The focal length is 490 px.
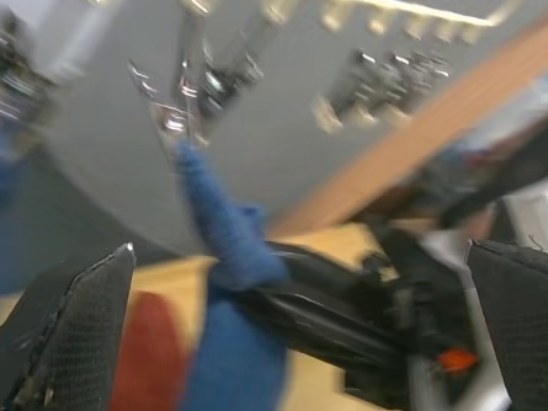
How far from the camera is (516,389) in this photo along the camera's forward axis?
0.289 feet

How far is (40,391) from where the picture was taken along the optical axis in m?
0.06

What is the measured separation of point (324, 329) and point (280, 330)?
0.052ft

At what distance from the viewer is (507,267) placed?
0.297ft

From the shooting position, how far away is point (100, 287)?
8.3cm

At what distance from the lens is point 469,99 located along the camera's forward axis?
522mm

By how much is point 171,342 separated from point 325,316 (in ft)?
0.69

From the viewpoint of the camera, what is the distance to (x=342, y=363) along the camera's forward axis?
17.7cm

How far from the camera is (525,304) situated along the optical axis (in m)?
0.08

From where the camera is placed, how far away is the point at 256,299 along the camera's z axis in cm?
16.5

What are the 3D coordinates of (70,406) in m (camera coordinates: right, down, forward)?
(-0.030, 0.029, 0.069)

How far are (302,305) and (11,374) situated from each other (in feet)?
0.39

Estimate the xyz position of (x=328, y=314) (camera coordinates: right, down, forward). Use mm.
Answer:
(19, 39, 172)

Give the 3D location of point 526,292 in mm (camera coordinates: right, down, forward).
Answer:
(44, 15, 84)

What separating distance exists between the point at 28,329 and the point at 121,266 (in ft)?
0.11

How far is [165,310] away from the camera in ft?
1.18

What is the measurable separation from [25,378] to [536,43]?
55.5 centimetres
